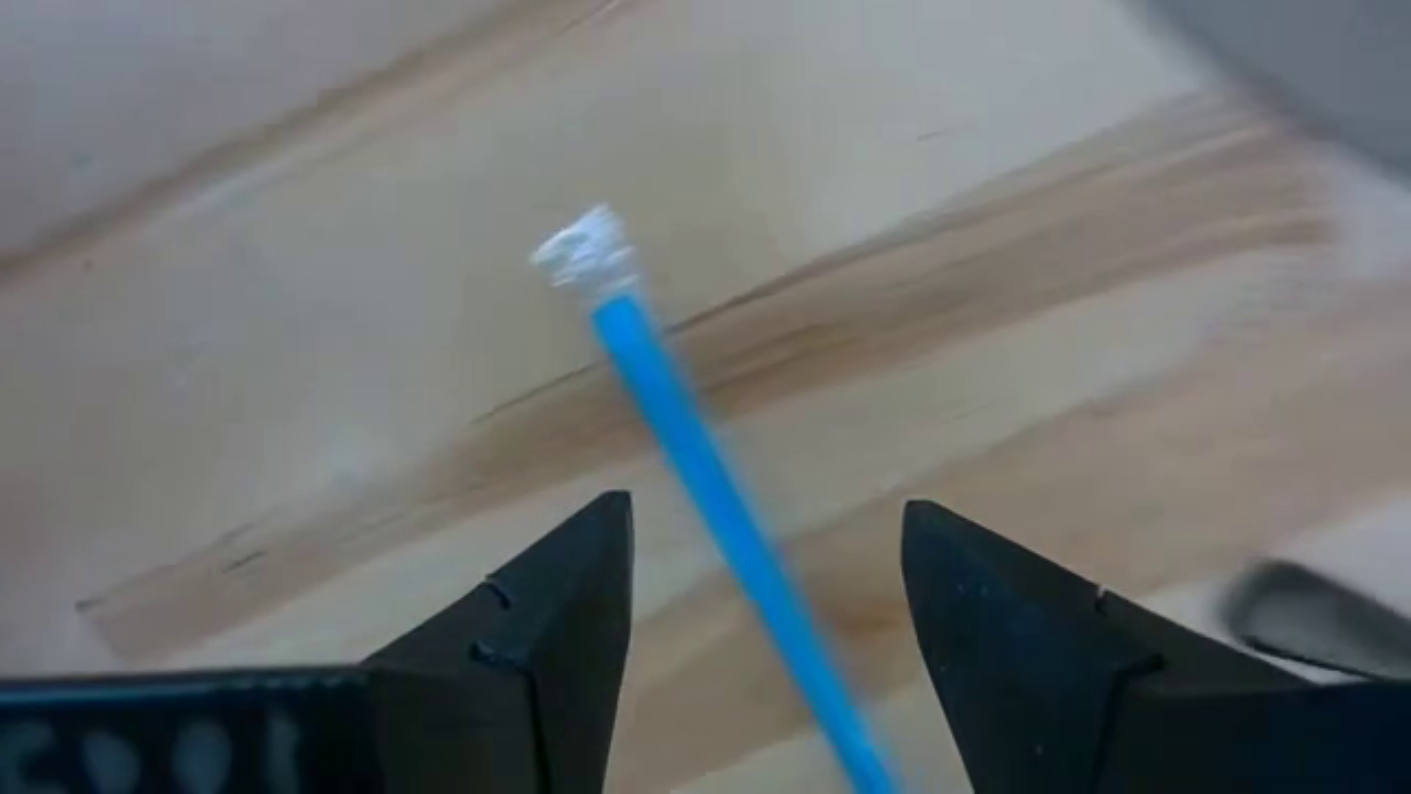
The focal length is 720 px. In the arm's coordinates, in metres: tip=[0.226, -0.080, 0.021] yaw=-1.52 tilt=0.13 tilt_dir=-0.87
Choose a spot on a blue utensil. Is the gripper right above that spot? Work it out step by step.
Blue utensil: at (706, 497)
Where the gripper would land: (752, 468)
Gap right in the image: about -0.009 m
Gap up in the image: about -0.006 m
Image right, in the arm's axes = (cos(yaw), sin(yaw)) = (cos(-1.52), sin(-1.52)) = (0.051, -0.999)
Image up, in the arm's axes = (-sin(yaw), cos(yaw)) = (0.999, 0.051)
Move = gap right * image right + gap up * image up = -0.009 * (0.051, -0.999) + (-0.006) * (0.999, 0.051) = (-0.006, 0.009) m
Goal = tip + move = (0.226, -0.080) + (-0.006, 0.009) = (0.220, -0.071) m
Distance to move = sqrt((-0.006)^2 + 0.009^2) = 0.011 m
Lined up (within 0.02 m)? 0.011 < 0.02, so yes
